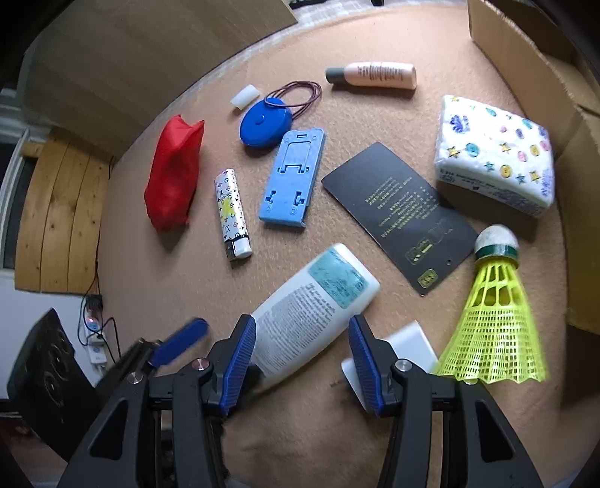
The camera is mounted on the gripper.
farthest of the charger at pixel (406, 339) and the spot at pixel (282, 122) = spot at pixel (282, 122)
farthest of the spot at pixel (269, 449) and the spot at pixel (437, 329) = spot at pixel (269, 449)
farthest of the spot at pixel (489, 218) and the spot at pixel (335, 77) = spot at pixel (335, 77)
farthest of the spot at pixel (344, 449) and the spot at pixel (299, 123) = spot at pixel (299, 123)
estimated 3D distance, the spot at pixel (269, 449) to the spot at pixel (282, 122) (inches) = 11.1
